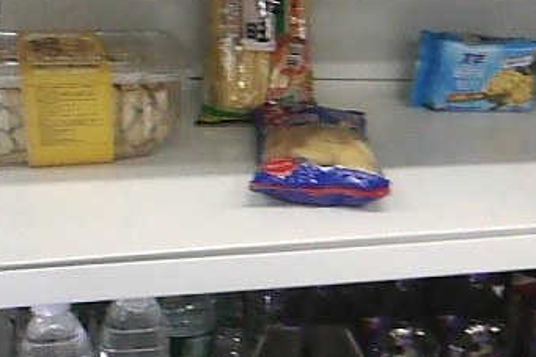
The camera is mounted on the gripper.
required jaw opening for the yellow label @ (x=69, y=93)	0.07 m
the yellow label @ (x=69, y=93) depth (from camera)	0.65 m
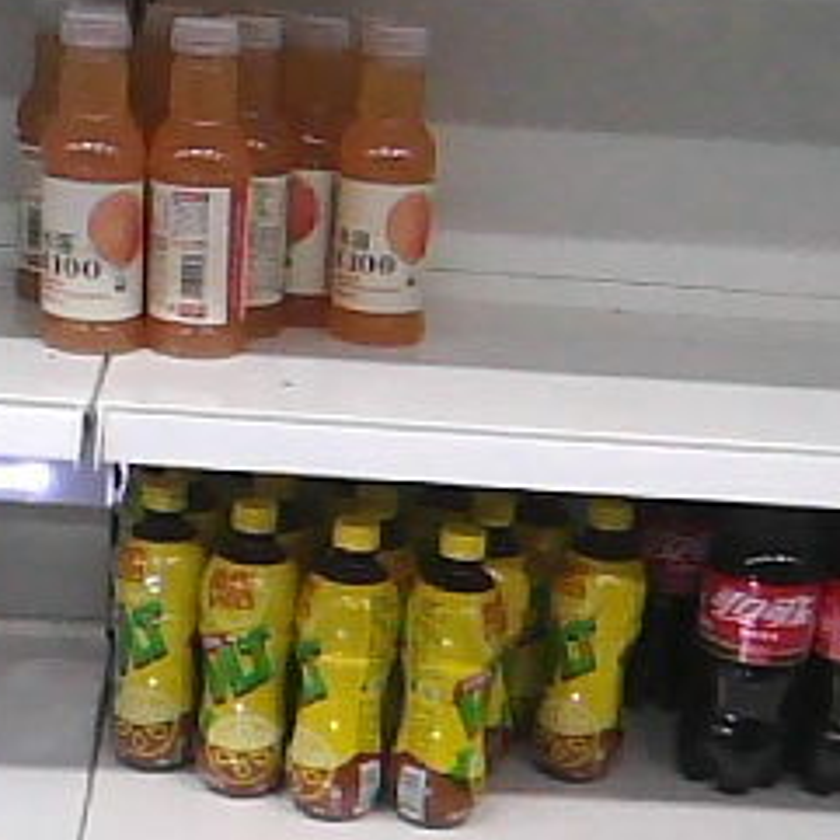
the yellow label @ (x=451, y=625) depth (from camera)	1.09 m
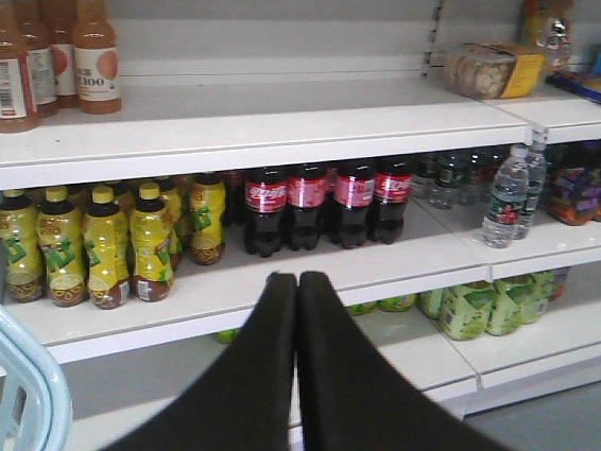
the yellow label @ (x=150, y=228) depth (from camera)	0.82 m
